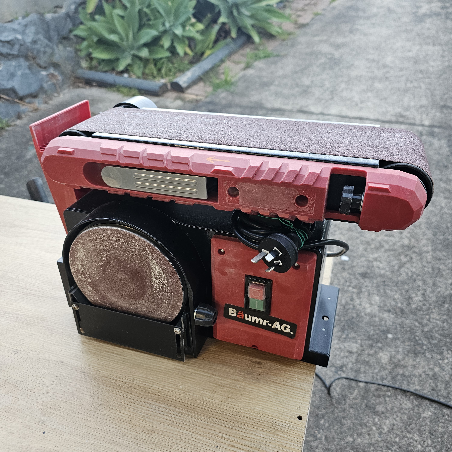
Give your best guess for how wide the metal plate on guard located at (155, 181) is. approx. 24 mm
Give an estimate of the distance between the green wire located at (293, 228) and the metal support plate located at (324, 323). approx. 202 mm
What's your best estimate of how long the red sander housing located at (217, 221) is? approx. 431 mm
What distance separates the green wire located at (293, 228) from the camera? approx. 731 mm
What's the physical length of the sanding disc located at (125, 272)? approx. 157 mm
